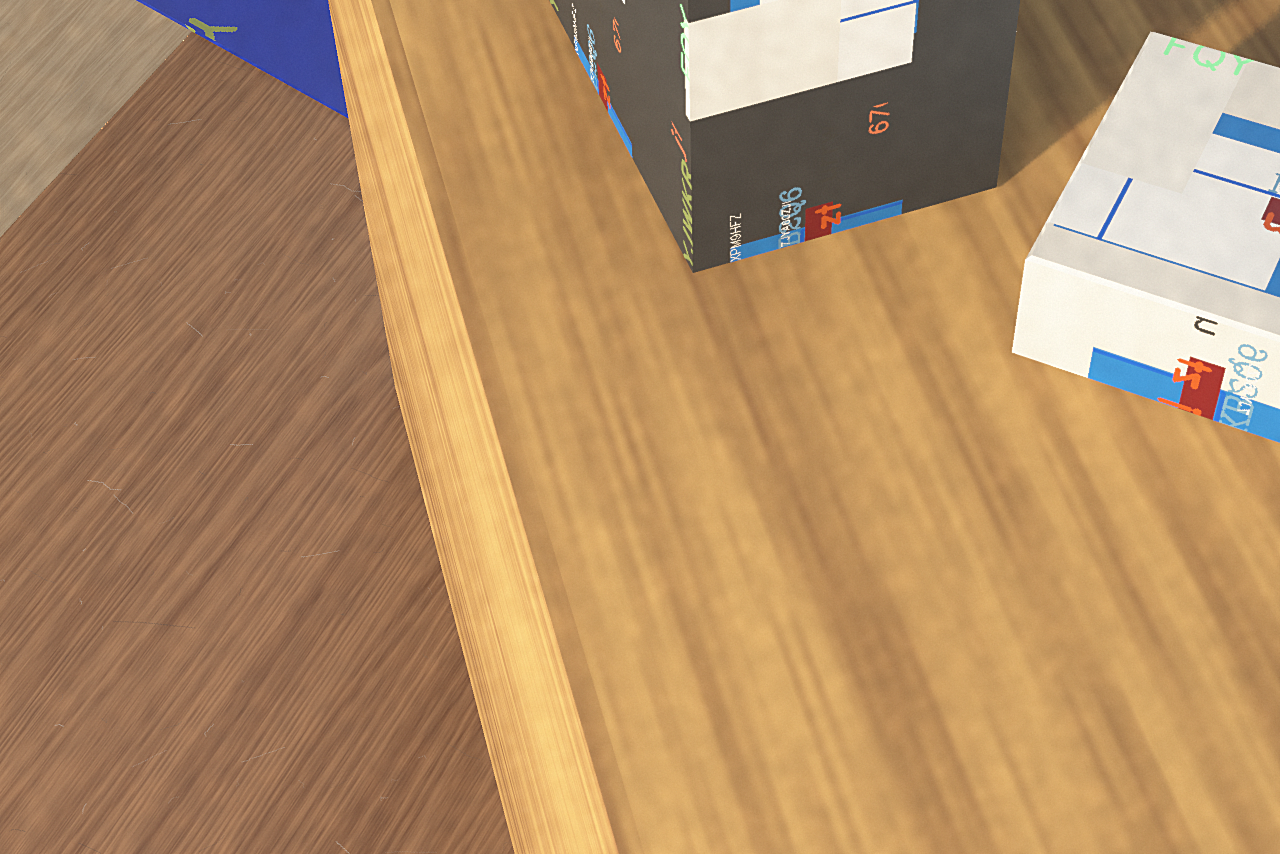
Guess how far the surface at (652, 265) is from the lens. No need to be exact.
Answer: 45 centimetres.
How far is the surface at (404, 391) from where the picture was taken? No need to be exact.
Answer: 77 centimetres.
The surface at (977, 715) from the surface at (652, 265), distance? No need to be exact.
Answer: 12 centimetres.
I need to know which is nearer the camera, the surface at (470, 638) or the surface at (977, 715).
Answer: The surface at (977, 715).
